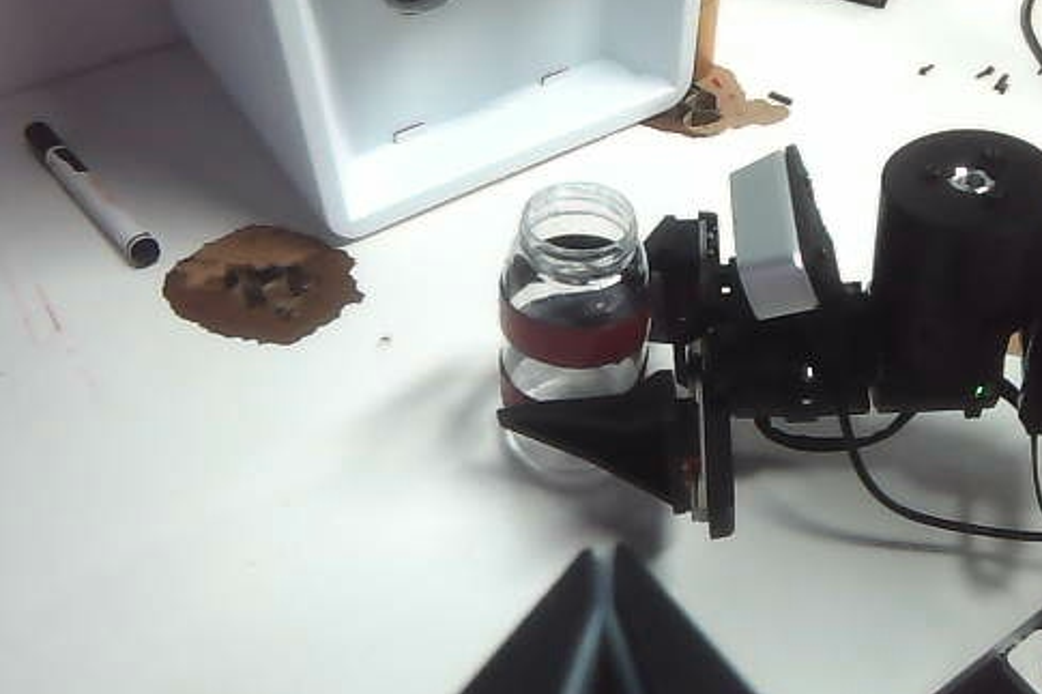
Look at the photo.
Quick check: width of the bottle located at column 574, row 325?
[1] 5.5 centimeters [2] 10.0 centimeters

1

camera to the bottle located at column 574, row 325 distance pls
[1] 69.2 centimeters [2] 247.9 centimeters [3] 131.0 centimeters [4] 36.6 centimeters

4

